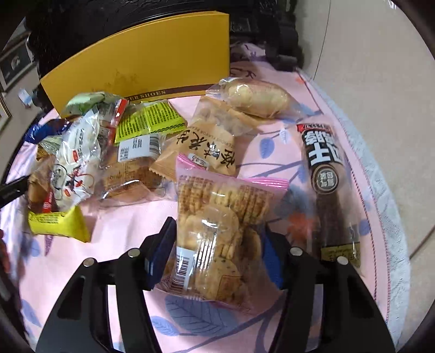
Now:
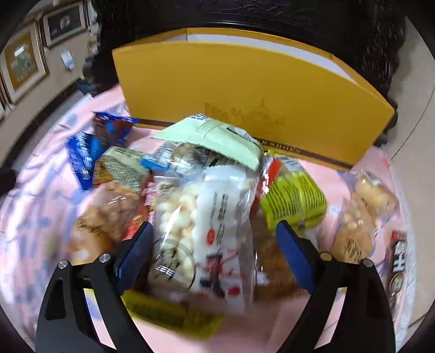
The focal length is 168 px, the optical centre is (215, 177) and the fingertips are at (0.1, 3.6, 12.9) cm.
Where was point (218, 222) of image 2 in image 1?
[78, 145]
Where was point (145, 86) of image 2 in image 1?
[61, 93]
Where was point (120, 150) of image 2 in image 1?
[51, 136]
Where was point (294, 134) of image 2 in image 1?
[150, 80]
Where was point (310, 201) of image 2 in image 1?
[155, 118]
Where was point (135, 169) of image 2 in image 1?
[57, 143]
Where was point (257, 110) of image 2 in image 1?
[117, 77]
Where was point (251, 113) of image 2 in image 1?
[115, 81]
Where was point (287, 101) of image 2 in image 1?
[130, 61]
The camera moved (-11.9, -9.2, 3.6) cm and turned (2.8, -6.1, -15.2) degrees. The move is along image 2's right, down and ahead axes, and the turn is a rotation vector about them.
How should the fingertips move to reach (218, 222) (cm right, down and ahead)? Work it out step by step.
In image 1: (78, 145)
Lens distortion: too large to triangulate
Estimated depth ≈ 10.9 cm
Right of the camera = (x - centre x) · depth / focal length = (218 - 215) · 10.9 / 168 = 0.2 cm
Down from the camera = (y - centre y) · depth / focal length = (222 - 177) · 10.9 / 168 = 2.9 cm
From the fingertips = (right, down, depth) - fingertips = (0.2, 2.9, 10.9) - (0.1, 3.6, 12.9) = (0.1, -0.7, -2.0) cm
If I closed now, would that point be between the fingertips? maybe
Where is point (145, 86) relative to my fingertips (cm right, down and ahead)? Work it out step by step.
In image 1: (61, 93)
Lens distortion: too large to triangulate
Estimated depth ≈ 15.9 cm
Right of the camera ≈ -8.1 cm
Down from the camera ≈ -10.5 cm
From the fingertips = (right, down, depth) - fingertips = (-8.1, -10.5, 15.9) - (0.1, 3.6, 12.9) = (-8.2, -14.1, 3.0) cm
If I closed now, would that point be between the fingertips? no
